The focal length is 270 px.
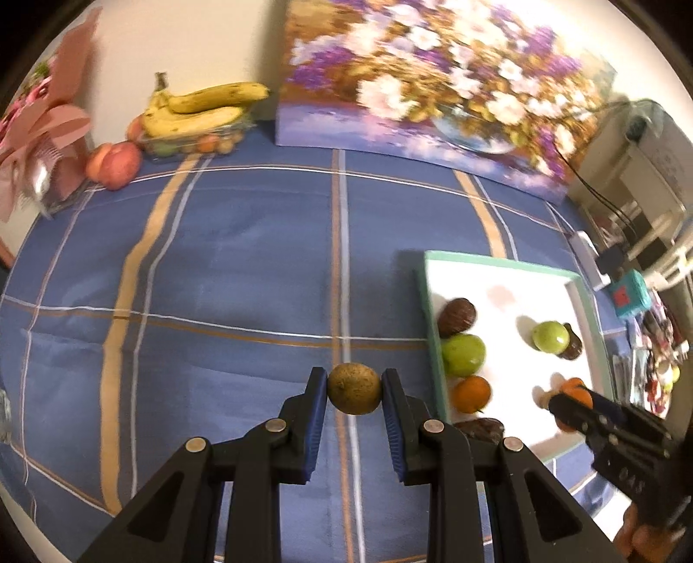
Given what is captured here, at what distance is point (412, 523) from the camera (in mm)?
166

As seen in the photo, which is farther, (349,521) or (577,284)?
(577,284)

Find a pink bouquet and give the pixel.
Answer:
[39, 143]

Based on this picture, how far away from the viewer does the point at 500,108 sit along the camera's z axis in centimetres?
28.7

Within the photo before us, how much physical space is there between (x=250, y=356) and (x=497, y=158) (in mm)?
480

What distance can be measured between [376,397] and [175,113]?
0.475m

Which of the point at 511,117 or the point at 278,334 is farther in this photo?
the point at 511,117

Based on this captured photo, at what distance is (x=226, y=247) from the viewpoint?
0.820 ft

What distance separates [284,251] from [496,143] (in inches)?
15.43

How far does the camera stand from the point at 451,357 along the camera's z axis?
0.207m

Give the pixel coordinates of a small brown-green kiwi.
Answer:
(354, 388)

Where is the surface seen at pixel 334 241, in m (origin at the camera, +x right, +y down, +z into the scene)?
(-0.017, -0.067, 0.273)

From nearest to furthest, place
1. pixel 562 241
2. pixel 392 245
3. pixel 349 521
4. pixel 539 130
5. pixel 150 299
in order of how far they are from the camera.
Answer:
pixel 349 521 < pixel 150 299 < pixel 392 245 < pixel 539 130 < pixel 562 241

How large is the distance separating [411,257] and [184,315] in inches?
9.37

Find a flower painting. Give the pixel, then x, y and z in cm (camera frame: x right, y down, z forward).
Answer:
(433, 91), at (12.1, -31.0, 28.0)

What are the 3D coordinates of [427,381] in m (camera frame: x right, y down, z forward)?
(0.070, 0.070, 0.227)

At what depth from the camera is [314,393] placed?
0.089 m

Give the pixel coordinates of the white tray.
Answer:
(581,299)

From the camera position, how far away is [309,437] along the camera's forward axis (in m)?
0.068

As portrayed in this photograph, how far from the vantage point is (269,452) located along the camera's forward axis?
60 mm

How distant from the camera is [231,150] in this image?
1.051 ft
